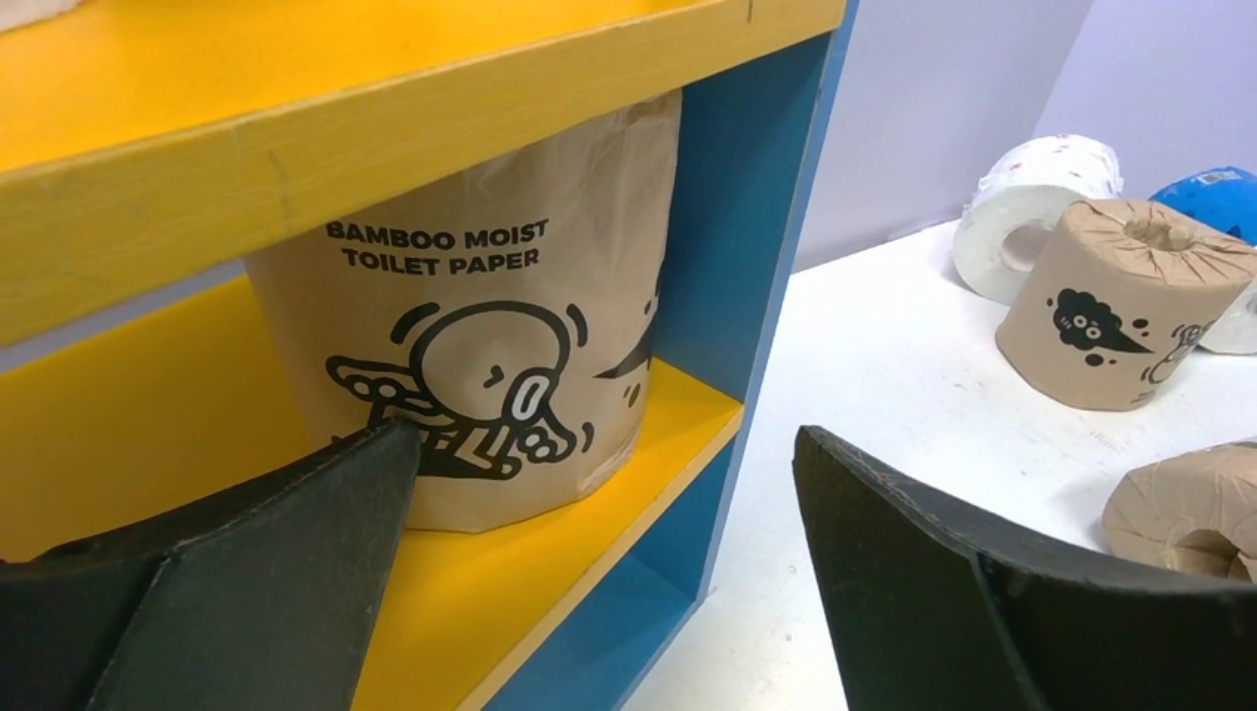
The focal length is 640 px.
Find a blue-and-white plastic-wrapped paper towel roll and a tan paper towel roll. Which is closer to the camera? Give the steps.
Blue-and-white plastic-wrapped paper towel roll: pixel (1211, 196), depth ≈ 48.0 cm
Tan paper towel roll: pixel (1140, 274), depth ≈ 37.4 cm
Comparison: 37.4 < 48.0
Closer to the camera: tan paper towel roll
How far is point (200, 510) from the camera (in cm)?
9.0
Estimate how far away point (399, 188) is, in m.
0.07
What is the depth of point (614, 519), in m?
0.18
